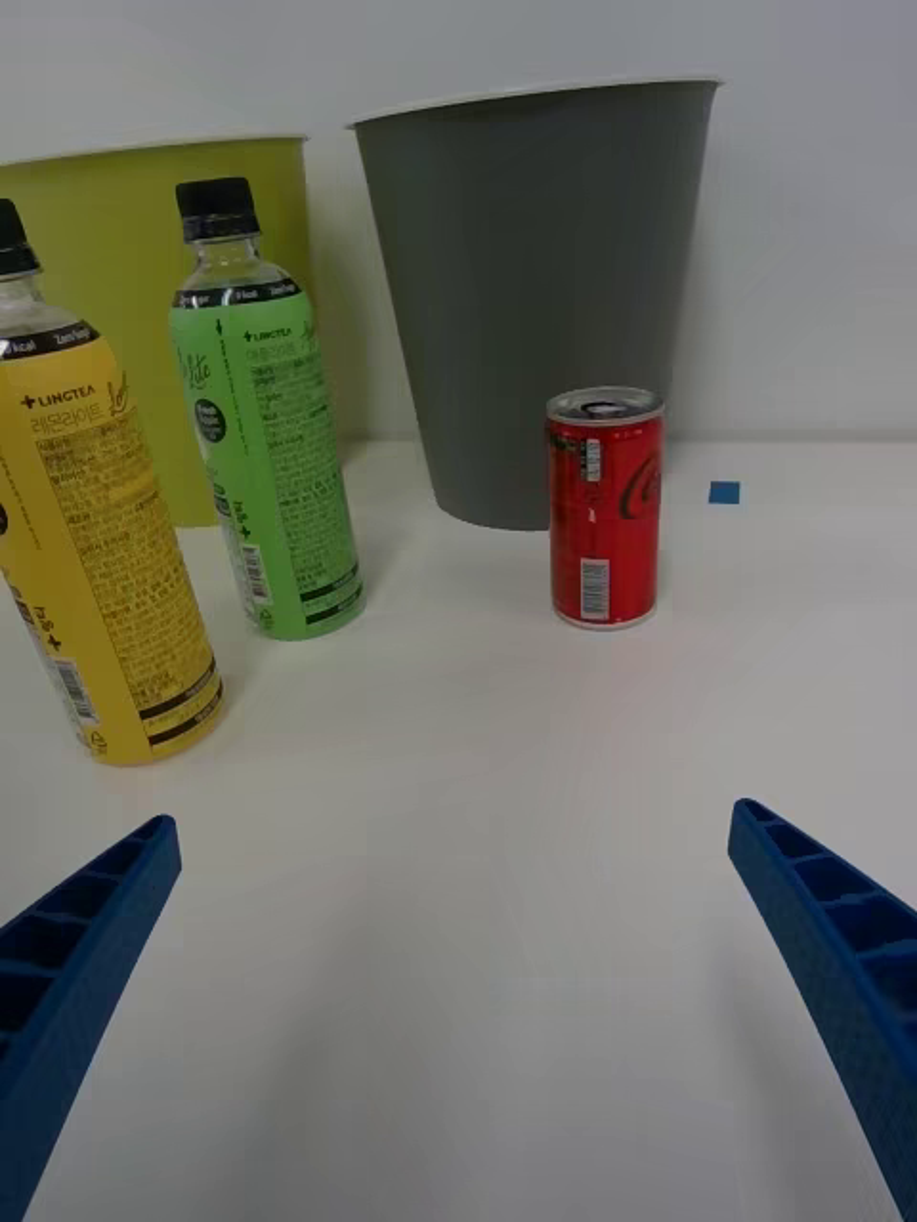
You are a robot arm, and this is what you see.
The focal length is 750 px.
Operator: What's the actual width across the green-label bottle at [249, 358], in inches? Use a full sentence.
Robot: The width of the green-label bottle at [249, 358] is 2.4 inches.
